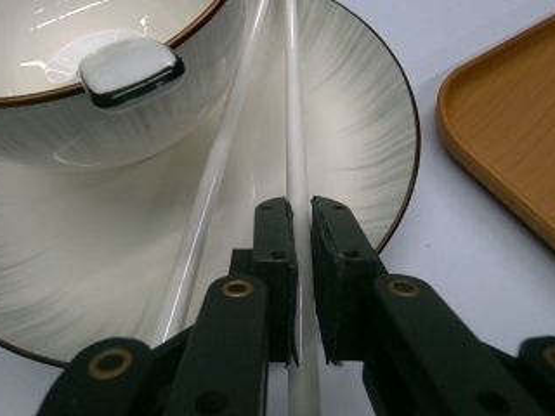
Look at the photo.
### Between the spot at (x=359, y=347) and the spot at (x=91, y=257), which is at greater depth?
the spot at (x=91, y=257)

### In three-dimensional space, how far apart are the spoon at (x=130, y=71) and the spot at (x=359, y=347) in centimeters?
6.8 cm

### What's the distance to the spoon at (x=130, y=71) from the camera position in centimeters?
6.5 cm

### For this image, determine the depth of the spot at (x=384, y=311). Answer in centimeters.
6.5 cm

### From the camera, how far is the spot at (x=543, y=40) in centimeters?
18.7 cm

### Judging from the image, how far is the spot at (x=375, y=191) from the spot at (x=101, y=160) in centimeters?
9.0 cm

### distance from camera to the spot at (x=375, y=191) in centimeters?
13.1 cm

